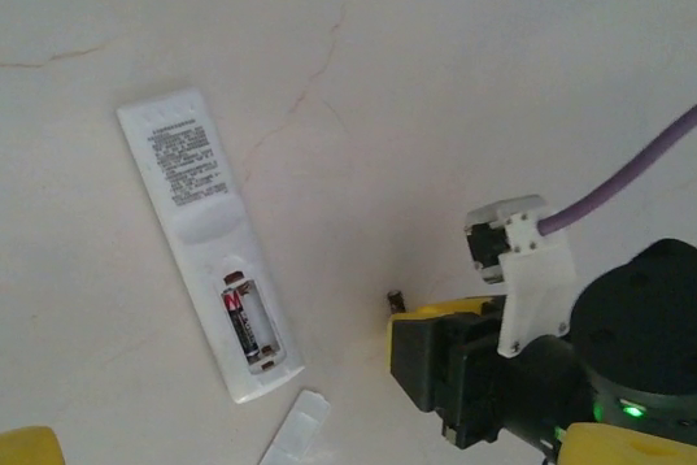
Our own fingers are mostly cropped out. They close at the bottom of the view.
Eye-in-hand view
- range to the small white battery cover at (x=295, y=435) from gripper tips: 248 millimetres.
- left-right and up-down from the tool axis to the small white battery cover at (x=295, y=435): Left: 7 millimetres; down: 172 millimetres.
